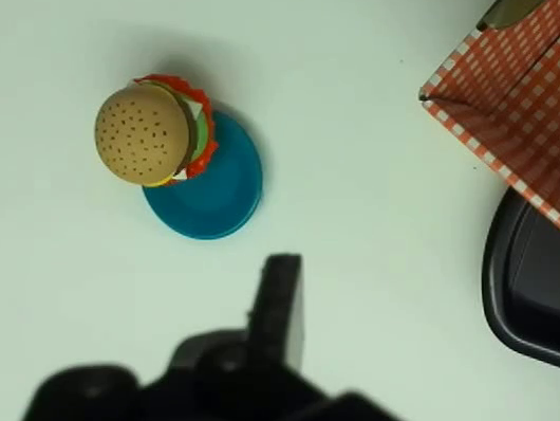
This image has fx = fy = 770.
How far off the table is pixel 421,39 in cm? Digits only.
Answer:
0.0
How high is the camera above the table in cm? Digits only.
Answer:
52.1
